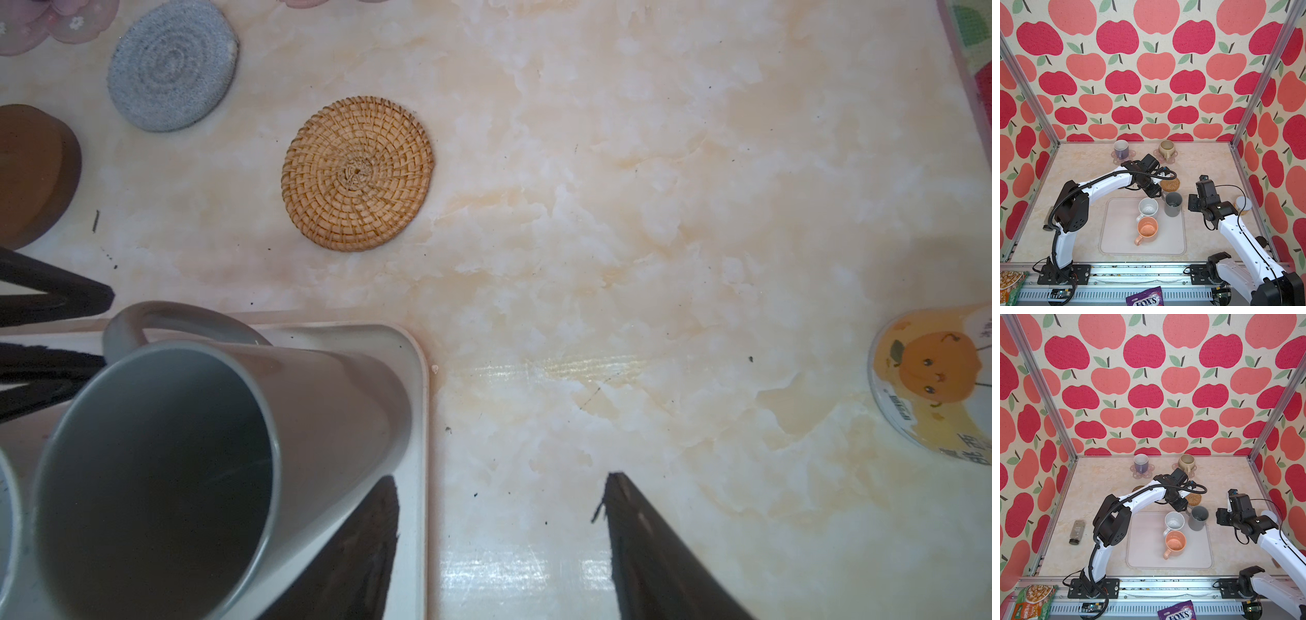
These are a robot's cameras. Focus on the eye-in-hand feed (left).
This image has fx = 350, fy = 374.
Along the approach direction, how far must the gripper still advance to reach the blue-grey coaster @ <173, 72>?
The blue-grey coaster @ <173, 72> is 25cm ahead.

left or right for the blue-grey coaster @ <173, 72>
I'm going with left.

